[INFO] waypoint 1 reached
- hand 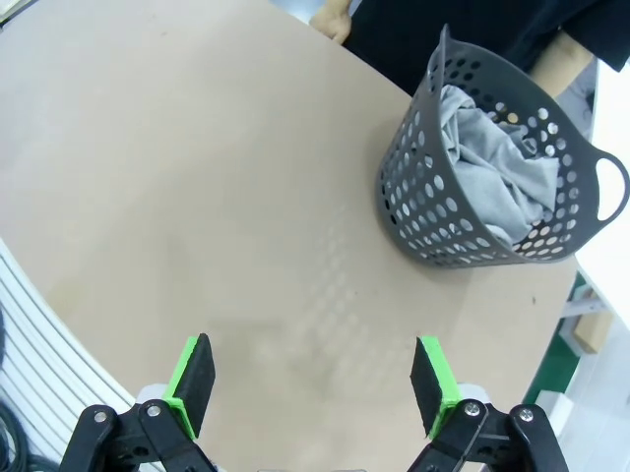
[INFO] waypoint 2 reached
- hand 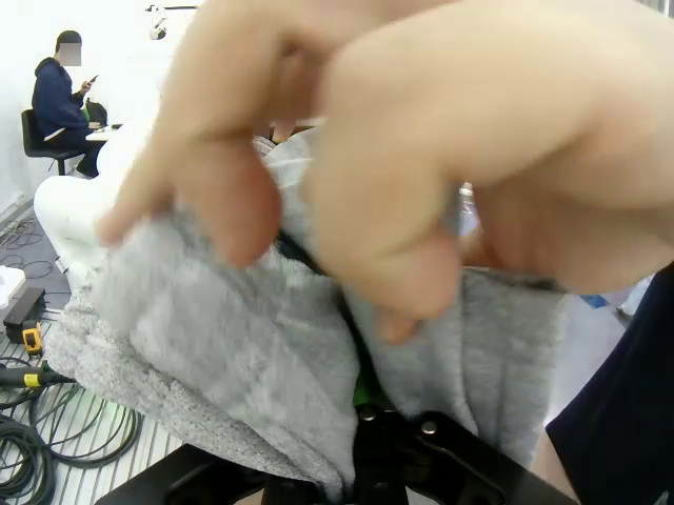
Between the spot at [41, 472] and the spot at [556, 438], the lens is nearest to the spot at [41, 472].
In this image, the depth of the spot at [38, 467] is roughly four hundred thirty-seven millimetres.
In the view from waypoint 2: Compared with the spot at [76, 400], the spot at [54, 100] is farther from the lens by one thousand two hundred ninety-six millimetres.
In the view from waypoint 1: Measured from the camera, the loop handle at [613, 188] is six hundred twenty-nine millimetres away.
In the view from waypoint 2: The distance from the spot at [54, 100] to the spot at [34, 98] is one hundred sixty-six millimetres.
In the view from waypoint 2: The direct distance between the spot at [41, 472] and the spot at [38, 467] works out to thirteen millimetres.
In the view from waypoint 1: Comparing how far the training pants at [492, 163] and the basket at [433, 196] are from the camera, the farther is the training pants.
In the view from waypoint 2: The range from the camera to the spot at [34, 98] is one thousand eight hundred thirteen millimetres.
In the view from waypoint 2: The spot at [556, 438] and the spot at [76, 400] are nine hundred twelve millimetres apart.
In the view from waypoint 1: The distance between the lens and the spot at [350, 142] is four hundred ninety-five millimetres.
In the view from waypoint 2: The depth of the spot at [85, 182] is five hundred sixty millimetres.
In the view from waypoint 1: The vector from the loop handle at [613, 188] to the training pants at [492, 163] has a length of five hundred fifty-three millimetres.
